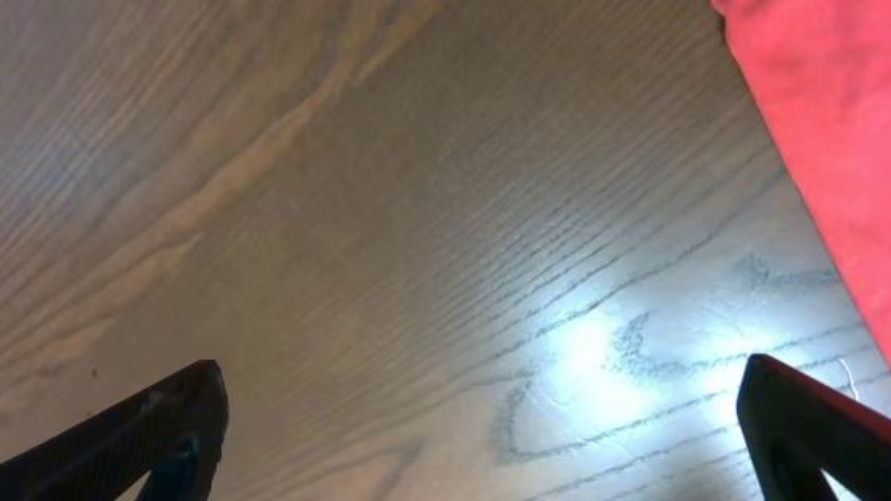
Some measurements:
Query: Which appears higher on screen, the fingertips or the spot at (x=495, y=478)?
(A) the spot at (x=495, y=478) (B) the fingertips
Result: (B) the fingertips
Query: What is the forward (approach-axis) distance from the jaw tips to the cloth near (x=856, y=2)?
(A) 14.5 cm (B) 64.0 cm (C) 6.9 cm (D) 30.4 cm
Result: (A) 14.5 cm
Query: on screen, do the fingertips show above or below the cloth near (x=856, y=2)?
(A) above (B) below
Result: (B) below
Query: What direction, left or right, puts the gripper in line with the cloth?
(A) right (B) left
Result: (A) right
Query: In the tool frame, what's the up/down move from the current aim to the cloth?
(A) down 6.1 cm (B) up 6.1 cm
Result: (B) up 6.1 cm
